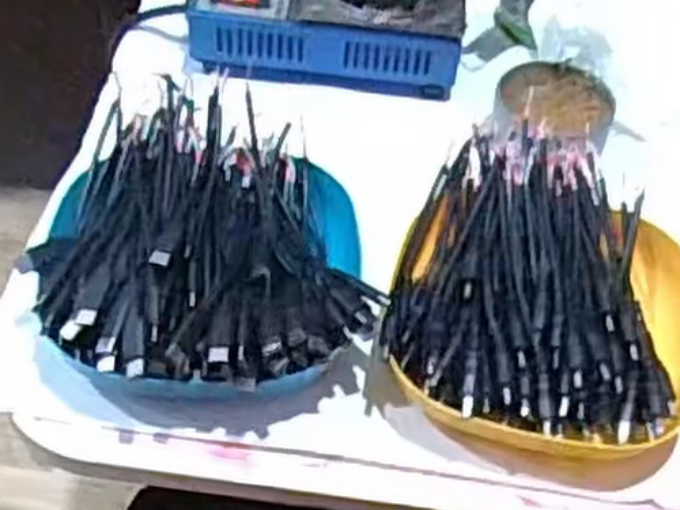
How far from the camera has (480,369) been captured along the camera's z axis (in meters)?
0.42

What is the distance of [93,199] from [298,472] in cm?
15.7

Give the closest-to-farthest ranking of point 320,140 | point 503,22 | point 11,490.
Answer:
1. point 320,140
2. point 503,22
3. point 11,490

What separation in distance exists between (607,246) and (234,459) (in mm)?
194

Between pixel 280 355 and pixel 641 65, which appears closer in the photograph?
pixel 280 355

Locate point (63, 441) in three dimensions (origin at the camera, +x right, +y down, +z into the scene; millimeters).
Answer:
(-115, 78, 438)

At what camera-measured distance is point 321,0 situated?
1.895 ft

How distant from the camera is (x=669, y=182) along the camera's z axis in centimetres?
56.4

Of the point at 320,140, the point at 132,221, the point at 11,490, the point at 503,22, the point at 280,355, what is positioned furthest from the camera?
the point at 11,490

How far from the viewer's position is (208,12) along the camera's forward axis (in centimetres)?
57.5

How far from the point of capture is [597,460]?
1.426ft

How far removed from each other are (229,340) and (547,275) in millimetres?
144

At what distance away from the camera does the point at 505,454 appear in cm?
43.8

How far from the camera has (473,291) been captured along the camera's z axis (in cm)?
44.8

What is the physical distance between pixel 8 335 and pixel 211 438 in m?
0.11

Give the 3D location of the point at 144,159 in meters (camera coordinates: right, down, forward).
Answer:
(-0.091, -0.044, 0.494)

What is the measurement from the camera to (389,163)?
574mm

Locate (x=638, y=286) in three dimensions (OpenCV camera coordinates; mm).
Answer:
(142, 15, 499)

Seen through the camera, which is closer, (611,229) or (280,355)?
(280,355)

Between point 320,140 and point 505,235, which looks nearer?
point 505,235

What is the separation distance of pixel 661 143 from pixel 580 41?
2.85 inches

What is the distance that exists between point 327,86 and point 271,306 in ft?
0.67

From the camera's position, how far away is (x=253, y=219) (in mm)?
482
